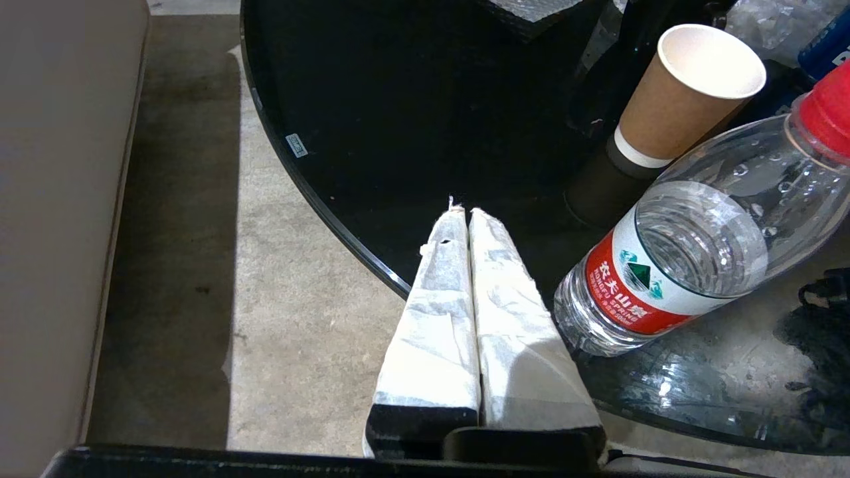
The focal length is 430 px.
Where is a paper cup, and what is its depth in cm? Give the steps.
Position in the image: (706, 74)
Edges: (654, 57), (712, 127)
Size in pixels = √((712 − 654)² + (127 − 57)²) = 91 px
Real size ≈ 7.1 cm
Distance from the camera = focal length × real size / size in pixels = 430 × 7.1 / 91 = 33.5 cm
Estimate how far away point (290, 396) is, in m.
0.67
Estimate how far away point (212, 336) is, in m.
0.70
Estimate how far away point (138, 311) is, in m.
0.71
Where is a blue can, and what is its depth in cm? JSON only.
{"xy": [825, 54], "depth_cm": 44.0}
